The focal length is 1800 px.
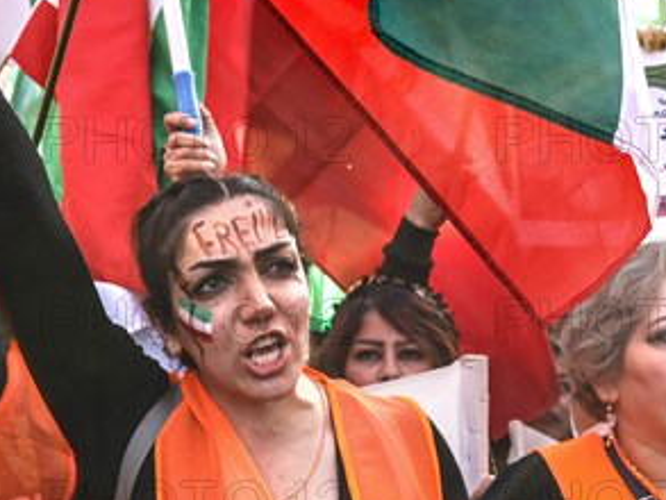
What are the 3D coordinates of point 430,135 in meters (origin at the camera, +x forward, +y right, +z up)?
(3.32, 0.18, 0.21)

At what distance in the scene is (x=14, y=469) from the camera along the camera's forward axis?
126 inches

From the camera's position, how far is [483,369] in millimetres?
3441

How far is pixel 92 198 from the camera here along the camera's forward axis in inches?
143

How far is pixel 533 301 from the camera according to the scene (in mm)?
3300

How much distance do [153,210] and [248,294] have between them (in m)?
0.26

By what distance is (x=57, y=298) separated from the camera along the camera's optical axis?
2992mm

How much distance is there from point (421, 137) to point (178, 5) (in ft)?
1.96

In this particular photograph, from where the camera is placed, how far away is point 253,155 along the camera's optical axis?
3.92 meters

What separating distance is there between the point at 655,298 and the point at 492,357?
1.57 feet

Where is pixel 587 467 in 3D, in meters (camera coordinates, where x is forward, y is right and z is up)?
(3.30, 0.46, -0.39)

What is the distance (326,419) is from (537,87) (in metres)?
0.68

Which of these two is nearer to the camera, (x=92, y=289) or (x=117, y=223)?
(x=92, y=289)

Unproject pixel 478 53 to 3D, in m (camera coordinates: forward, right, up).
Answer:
(3.14, 0.25, 0.34)

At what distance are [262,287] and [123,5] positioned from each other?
0.94 m

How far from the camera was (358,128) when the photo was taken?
3.91 metres

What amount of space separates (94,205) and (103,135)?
0.51 feet

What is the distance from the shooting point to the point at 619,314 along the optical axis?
3.40 meters

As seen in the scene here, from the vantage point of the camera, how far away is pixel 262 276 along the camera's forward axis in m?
3.11

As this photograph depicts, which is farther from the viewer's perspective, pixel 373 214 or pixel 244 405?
pixel 373 214

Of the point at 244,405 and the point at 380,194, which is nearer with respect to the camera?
the point at 244,405
